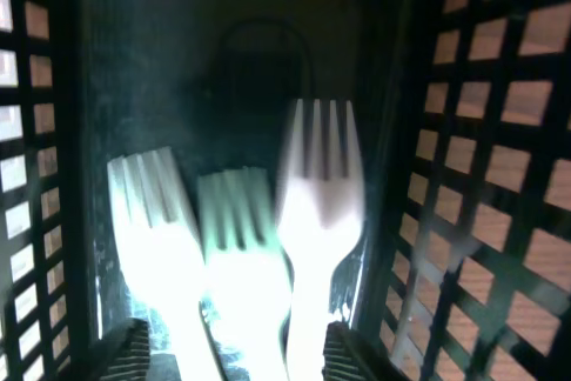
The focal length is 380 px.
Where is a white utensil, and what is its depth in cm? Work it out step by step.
Pixel: (246, 268)
Edges: (215, 305), (290, 290)
Apparent span = sqrt((290 - 215)^2 + (305 - 290)^2) = 76 px
Actual span: about 2.2 cm
Depth = focal length * actual span / apparent span = 380 * 2.2 / 76 = 11.0 cm
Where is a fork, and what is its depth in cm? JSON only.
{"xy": [155, 228], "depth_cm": 10.9}
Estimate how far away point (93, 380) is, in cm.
6.7
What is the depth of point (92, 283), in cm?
13.8
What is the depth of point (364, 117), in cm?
12.1
